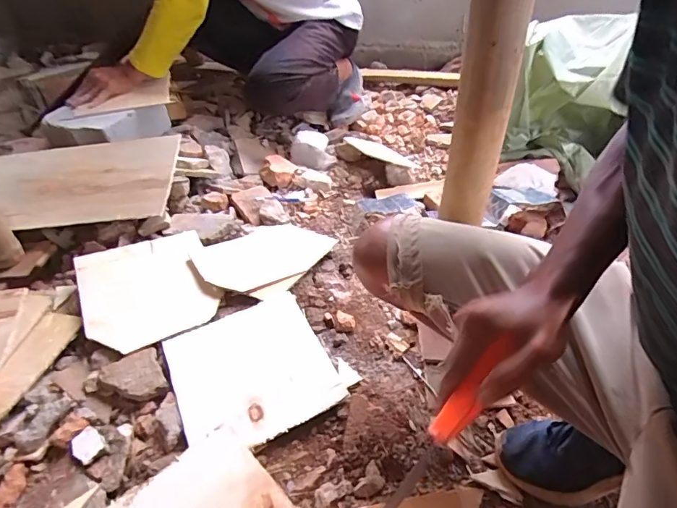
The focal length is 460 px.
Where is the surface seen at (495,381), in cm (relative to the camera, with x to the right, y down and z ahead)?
(11.8, 9.6, 34.2)

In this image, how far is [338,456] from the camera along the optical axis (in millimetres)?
599

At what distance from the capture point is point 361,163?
128.8cm

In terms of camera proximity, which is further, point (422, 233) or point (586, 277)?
point (422, 233)

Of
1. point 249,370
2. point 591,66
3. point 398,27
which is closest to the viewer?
point 249,370

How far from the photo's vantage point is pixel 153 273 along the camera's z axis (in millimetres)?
831

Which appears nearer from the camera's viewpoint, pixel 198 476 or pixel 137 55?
pixel 198 476

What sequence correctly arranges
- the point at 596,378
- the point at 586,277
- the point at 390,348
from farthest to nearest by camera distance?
1. the point at 390,348
2. the point at 596,378
3. the point at 586,277

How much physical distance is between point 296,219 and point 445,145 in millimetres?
594

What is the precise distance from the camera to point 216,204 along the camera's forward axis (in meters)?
1.031

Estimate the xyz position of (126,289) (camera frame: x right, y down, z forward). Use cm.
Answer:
(-36.2, 6.0, 79.9)

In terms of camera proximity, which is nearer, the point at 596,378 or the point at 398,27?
the point at 596,378

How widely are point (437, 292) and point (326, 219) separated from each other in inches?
22.82

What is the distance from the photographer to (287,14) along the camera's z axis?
123.5 centimetres

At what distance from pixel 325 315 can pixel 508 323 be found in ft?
1.536

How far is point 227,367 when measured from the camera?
0.695 m

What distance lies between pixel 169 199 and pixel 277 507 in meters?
0.705

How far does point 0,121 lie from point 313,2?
905 mm

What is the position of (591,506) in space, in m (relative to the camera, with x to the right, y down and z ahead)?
(0.320, 0.320, 0.572)

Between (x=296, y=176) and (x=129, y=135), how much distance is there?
1.379 ft

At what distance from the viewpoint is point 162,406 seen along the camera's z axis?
2.130 feet

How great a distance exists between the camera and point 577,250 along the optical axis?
0.383 metres

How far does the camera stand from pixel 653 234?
0.281 m
